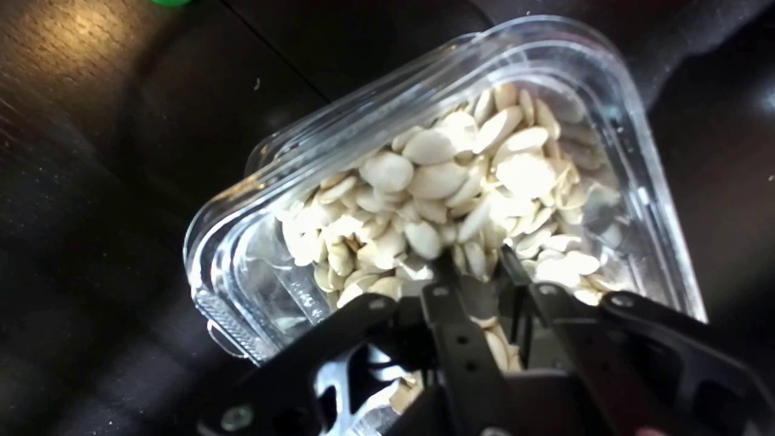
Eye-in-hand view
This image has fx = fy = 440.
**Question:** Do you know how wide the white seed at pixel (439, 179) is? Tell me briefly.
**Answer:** Looks like 11 mm.

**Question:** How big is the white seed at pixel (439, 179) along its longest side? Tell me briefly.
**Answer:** Maybe 19 mm.

